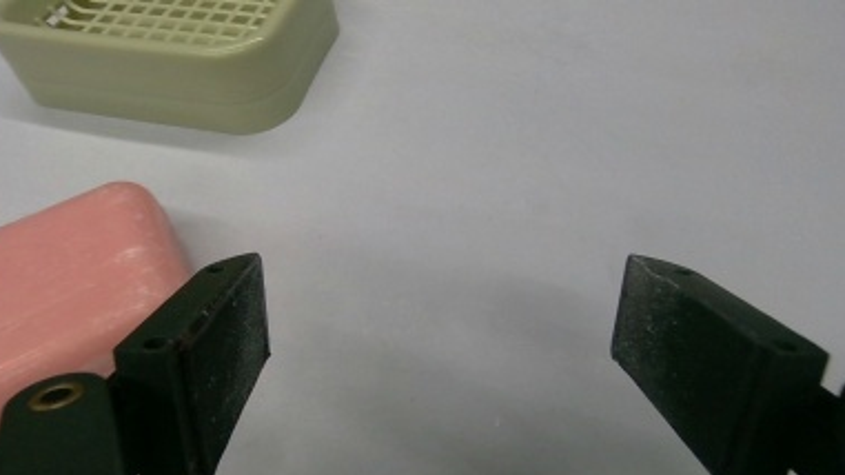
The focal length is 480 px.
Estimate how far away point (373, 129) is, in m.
0.182
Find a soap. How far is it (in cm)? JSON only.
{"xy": [29, 322], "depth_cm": 11.3}
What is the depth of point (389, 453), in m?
0.122
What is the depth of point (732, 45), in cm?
19.9
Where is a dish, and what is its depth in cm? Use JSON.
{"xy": [163, 54], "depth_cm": 16.2}
